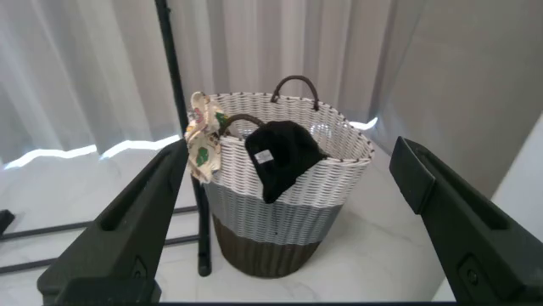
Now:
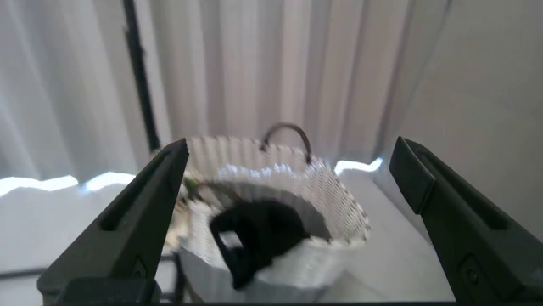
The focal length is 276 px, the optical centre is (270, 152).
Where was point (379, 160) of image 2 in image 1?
[375, 119]
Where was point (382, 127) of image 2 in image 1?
[379, 85]
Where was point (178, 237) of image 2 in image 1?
[211, 170]
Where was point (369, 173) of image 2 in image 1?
[366, 131]
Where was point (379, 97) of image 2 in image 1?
[376, 56]
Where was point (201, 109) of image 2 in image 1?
[208, 75]
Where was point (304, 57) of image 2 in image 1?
[303, 19]
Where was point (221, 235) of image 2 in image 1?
[256, 155]
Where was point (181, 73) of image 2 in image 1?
[188, 40]
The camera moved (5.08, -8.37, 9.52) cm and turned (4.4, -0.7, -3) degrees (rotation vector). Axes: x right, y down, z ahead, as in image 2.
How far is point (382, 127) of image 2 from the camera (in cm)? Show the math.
Same point in image 1: (379, 85)
Lens distortion: small
Without the rotation = (379, 85) rotated by (-4.4, 0.7, 3) degrees = (384, 113)
Parallax in y = 113 − 127 = -14 px
Pixels from centre = 113 − 152 = -39 px
Depth = (focal length × move down − pixels from centre × move ahead) / parallax = (276 × (-8.37) − (-39) × 9.52) / (-14) = (-2310.12 − (-371.28)) / (-14) = -1938.84 / (-14) = 138.5 cm
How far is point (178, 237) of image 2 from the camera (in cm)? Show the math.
Same point in image 1: (211, 170)
Lens distortion: small
Without the rotation = (211, 170) rotated by (-4.4, 0.7, 3) degrees = (213, 188)
Parallax in y = 188 − 237 = -49 px
Pixels from centre = 188 − 152 = 36 px
Depth = (focal length × move down − pixels from centre × move ahead) / parallax = (276 × (-8.37) − 36 × 9.52) / (-49) = (-2310.12 − 342.72) / (-49) = -2652.84 / (-49) = 54.1 cm
